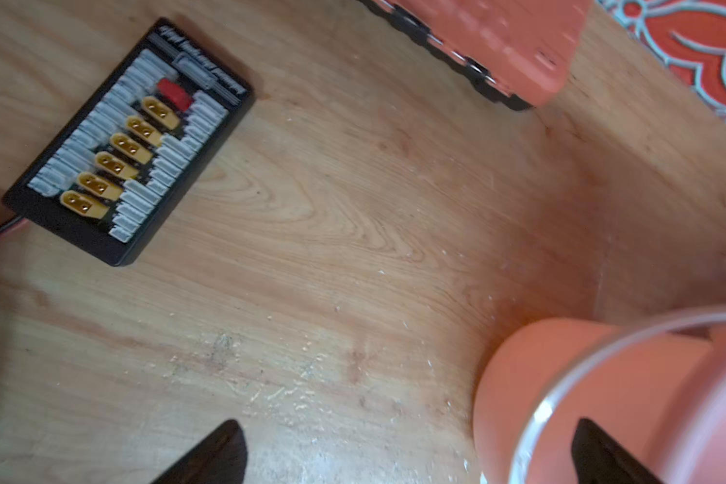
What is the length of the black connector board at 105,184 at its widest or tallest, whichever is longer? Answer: 0.145 metres
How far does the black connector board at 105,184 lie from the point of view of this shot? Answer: 0.205 metres
